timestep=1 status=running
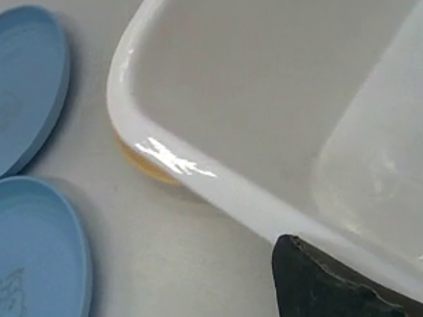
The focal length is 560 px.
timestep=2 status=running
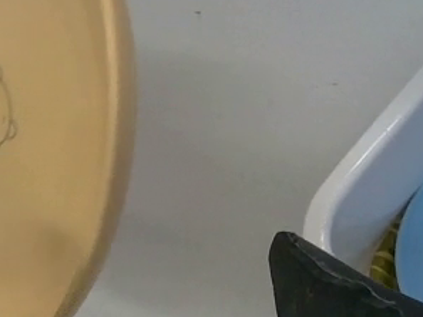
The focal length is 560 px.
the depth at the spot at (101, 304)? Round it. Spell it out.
seventeen inches
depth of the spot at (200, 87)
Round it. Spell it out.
twenty inches
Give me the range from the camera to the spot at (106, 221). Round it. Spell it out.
six inches
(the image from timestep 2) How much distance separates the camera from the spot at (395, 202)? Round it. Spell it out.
fourteen inches
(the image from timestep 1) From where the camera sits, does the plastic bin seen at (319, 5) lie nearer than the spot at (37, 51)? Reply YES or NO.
YES
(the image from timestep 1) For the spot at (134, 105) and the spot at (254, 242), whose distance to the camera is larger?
the spot at (254, 242)
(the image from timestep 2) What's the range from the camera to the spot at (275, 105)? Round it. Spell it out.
nineteen inches
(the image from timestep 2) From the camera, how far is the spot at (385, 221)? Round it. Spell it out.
fourteen inches
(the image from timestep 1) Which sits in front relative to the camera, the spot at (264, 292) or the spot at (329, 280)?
the spot at (329, 280)
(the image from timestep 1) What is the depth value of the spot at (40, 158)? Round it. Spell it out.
nineteen inches
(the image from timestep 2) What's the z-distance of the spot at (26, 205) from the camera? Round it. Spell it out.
eight inches
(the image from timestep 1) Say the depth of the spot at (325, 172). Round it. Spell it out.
thirteen inches
